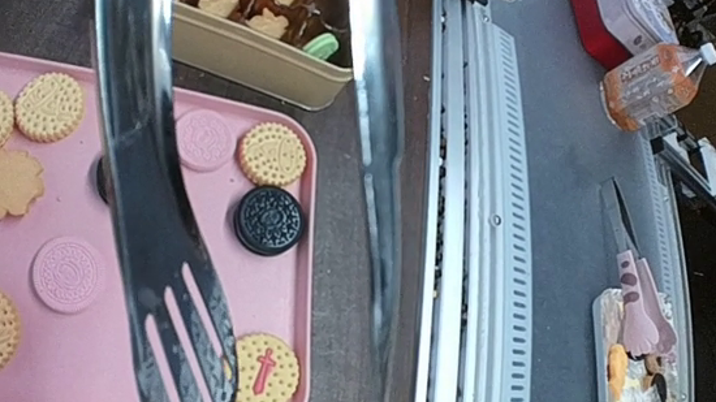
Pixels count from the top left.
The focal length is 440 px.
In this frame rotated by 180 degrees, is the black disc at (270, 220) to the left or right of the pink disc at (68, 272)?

left

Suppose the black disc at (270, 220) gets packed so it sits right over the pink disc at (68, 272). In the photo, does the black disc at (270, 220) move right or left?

left

